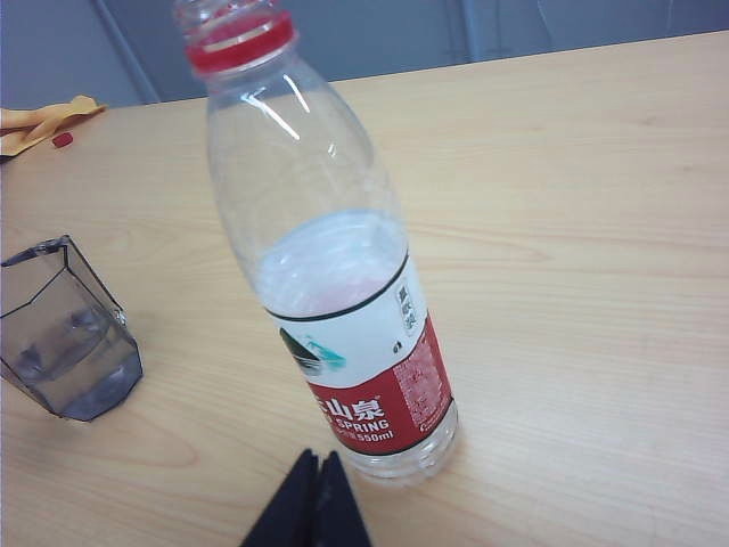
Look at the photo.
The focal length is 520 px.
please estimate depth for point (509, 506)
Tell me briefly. Roughly 9.4 inches.
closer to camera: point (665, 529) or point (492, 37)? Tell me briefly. Looks like point (665, 529).
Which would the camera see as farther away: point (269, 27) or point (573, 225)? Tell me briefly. It's point (573, 225).
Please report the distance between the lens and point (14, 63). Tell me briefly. 82.7 inches or so.
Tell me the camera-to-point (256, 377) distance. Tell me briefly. Roughly 13.6 inches.
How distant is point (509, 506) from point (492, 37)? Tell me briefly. About 71.4 inches.
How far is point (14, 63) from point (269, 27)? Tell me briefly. Close to 100.2 inches.
